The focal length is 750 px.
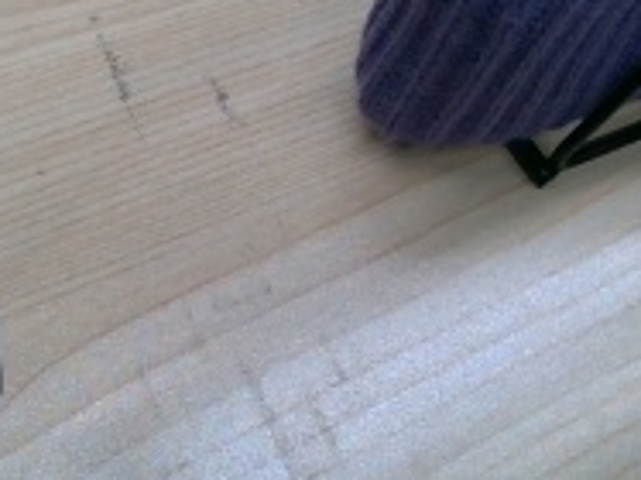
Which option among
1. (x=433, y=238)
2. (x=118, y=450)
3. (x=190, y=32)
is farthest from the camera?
(x=190, y=32)

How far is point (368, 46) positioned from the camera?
0.499 feet

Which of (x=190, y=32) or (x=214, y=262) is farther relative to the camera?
(x=190, y=32)

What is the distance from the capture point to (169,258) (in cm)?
15.6

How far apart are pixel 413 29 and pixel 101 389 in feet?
0.296

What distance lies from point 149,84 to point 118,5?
27mm

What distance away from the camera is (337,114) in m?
0.174

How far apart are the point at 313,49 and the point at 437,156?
0.134 ft

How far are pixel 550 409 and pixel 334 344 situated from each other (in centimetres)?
4.2

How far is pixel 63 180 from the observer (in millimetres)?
163

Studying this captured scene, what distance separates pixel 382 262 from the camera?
0.158 m

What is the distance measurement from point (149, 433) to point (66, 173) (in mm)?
62

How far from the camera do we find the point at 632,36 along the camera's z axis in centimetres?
13.7

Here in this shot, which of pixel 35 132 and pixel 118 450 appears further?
pixel 35 132

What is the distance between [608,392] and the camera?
149mm

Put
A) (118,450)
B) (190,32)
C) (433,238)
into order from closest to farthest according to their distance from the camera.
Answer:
(118,450)
(433,238)
(190,32)

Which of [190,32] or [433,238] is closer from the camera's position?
[433,238]

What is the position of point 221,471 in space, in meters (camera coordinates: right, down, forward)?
(-0.019, 0.043, 0.138)

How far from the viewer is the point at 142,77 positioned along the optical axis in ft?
0.579

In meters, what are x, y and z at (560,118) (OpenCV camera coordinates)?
(0.049, -0.025, 0.158)

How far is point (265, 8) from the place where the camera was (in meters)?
0.188

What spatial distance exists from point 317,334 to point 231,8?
0.089 metres

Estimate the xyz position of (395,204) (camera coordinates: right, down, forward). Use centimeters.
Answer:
(1.6, -0.8, 16.5)
